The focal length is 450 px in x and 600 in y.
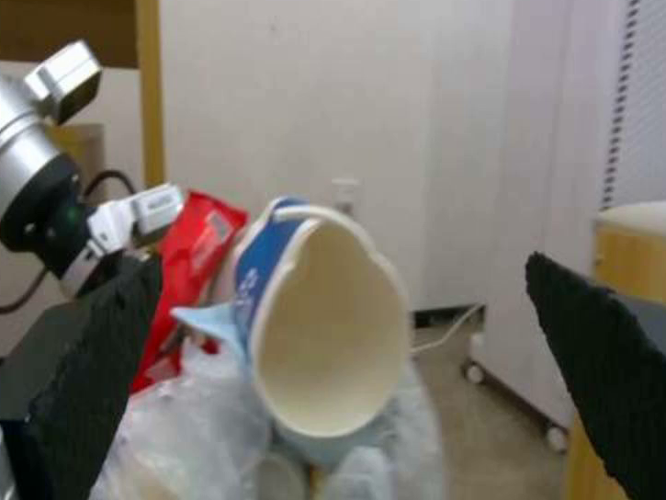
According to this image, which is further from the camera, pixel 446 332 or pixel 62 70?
pixel 446 332

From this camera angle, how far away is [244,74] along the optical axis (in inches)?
47.18

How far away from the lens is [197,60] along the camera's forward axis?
3.771ft

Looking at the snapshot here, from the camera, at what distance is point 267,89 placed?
4.018 feet

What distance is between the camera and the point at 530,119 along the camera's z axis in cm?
101.6

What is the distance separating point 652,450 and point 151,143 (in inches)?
20.14

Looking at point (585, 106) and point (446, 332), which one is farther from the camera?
point (446, 332)

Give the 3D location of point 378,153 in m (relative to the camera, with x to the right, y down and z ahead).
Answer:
(0.135, -0.221, 1.375)

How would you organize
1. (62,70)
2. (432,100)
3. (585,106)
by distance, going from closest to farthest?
(62,70)
(585,106)
(432,100)

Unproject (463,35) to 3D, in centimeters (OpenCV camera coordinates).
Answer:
(40.6, -50.3, 143.1)

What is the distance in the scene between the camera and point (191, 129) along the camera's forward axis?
117.1 cm

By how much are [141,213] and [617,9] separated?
2.871 ft

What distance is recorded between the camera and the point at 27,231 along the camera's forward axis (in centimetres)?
29.3

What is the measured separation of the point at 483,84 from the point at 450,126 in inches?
6.21

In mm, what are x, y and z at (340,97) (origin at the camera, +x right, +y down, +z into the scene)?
(19, -329, 1305)

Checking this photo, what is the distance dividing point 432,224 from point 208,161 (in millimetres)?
741

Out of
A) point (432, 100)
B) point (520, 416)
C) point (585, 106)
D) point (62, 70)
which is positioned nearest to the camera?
point (62, 70)

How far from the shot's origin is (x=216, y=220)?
33.5 cm

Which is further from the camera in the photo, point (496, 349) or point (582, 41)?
point (496, 349)

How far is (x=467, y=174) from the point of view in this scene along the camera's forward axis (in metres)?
1.526

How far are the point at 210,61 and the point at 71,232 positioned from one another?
0.947m

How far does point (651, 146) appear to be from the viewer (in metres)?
0.887

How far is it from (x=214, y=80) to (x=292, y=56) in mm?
220
